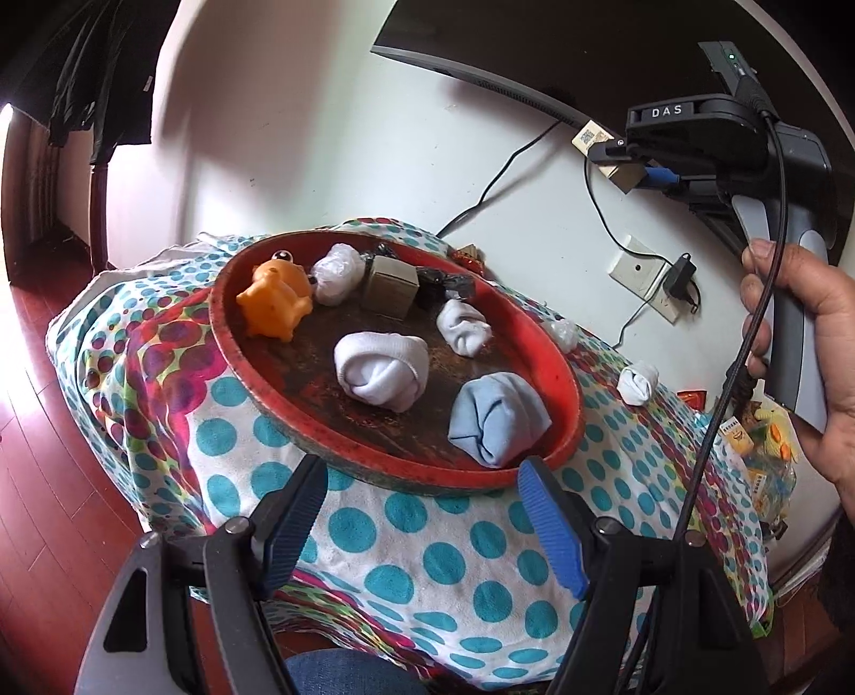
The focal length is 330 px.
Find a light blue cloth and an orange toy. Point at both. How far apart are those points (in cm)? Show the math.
Light blue cloth: at (500, 416), depth ≈ 20.0 cm
Orange toy: at (277, 298), depth ≈ 20.0 cm
Gap across the image ≈ 16.4 cm
Depth gap = 20.0 - 20.0 = 0.0 cm
Straight-line distance = sqrt(gap across the image^2 + depth gap^2) = sqrt(16.4^2 + 0.0^2) = 16.4 cm
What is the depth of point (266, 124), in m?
0.497
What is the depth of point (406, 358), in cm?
19.7
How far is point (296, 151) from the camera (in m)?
0.522
